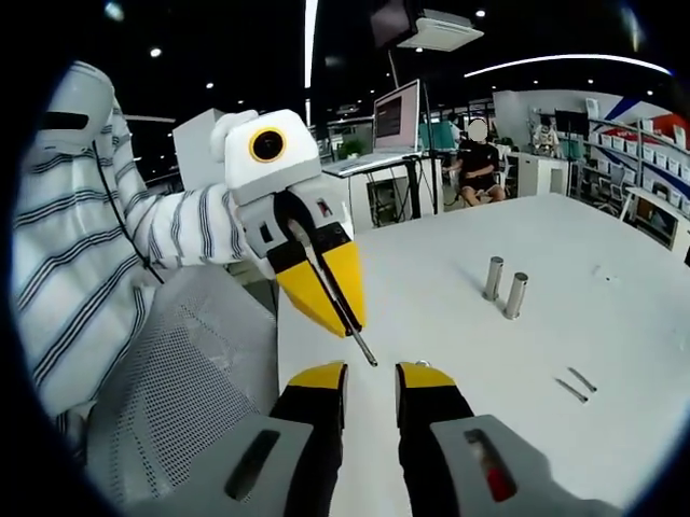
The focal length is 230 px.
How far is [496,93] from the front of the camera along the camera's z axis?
372.9cm

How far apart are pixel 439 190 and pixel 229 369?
2265 millimetres

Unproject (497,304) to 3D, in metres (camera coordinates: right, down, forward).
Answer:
(0.200, 0.058, 0.286)

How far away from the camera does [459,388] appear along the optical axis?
195 mm

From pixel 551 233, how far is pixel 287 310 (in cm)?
63.6

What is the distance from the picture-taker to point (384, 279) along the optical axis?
1.294ft

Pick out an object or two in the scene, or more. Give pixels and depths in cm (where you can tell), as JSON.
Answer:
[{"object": "held cotter pin", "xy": [362, 341]}, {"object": "monitor", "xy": [398, 113], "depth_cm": 64.7}, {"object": "grey mesh chair", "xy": [183, 377]}]

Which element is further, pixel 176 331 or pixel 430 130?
pixel 430 130

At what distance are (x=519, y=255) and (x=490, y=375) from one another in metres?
0.289

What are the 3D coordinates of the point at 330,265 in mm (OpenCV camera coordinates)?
(-16, 1, 123)

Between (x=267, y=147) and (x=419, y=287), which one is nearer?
(x=267, y=147)

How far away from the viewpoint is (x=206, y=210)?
229 millimetres

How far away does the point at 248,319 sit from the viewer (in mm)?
296

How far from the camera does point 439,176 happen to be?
80.32 inches

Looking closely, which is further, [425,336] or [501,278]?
[501,278]

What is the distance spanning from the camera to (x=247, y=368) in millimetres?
238

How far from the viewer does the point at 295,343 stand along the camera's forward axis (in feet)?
0.964

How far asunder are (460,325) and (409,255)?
0.679 feet
